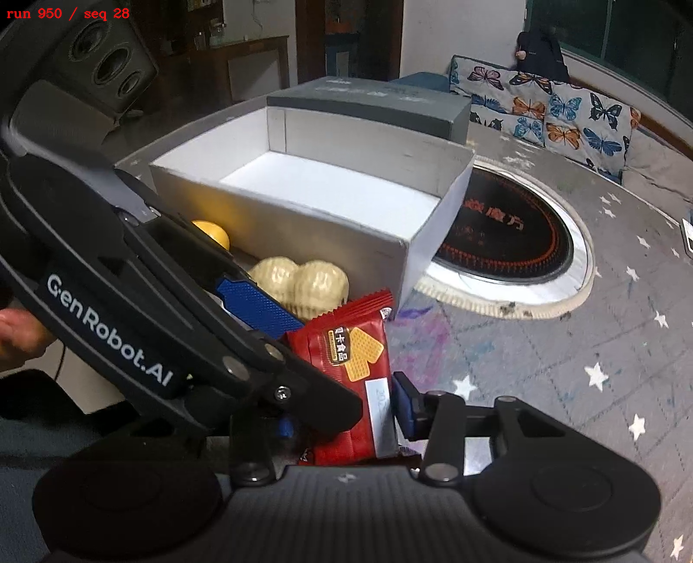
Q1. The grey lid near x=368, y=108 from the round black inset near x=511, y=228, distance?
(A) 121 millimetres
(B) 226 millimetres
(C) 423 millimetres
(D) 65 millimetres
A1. B

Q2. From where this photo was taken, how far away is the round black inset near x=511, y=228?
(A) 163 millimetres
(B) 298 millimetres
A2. B

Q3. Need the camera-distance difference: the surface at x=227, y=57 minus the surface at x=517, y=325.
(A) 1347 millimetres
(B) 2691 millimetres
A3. A

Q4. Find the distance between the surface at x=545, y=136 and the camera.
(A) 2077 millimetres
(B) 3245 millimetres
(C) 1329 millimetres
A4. C

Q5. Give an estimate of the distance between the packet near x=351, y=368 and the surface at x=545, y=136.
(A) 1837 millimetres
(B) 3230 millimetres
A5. A

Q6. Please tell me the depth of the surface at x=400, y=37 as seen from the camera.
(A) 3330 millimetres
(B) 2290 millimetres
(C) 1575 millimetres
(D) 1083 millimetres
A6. C

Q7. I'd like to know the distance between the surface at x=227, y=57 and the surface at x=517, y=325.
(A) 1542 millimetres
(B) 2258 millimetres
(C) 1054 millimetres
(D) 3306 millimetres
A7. B

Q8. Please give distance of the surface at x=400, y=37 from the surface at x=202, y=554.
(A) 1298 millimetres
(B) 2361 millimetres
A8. B

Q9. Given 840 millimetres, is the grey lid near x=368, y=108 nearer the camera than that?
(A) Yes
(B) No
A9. A

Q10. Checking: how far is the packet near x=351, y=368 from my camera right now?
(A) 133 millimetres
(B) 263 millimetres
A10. A

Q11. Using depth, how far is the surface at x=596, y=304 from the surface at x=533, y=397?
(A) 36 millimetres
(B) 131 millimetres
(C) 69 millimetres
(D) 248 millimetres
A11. B

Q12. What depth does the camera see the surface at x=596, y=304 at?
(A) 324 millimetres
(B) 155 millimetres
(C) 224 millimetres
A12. C

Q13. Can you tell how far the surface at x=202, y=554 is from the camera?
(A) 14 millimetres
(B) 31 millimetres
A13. B

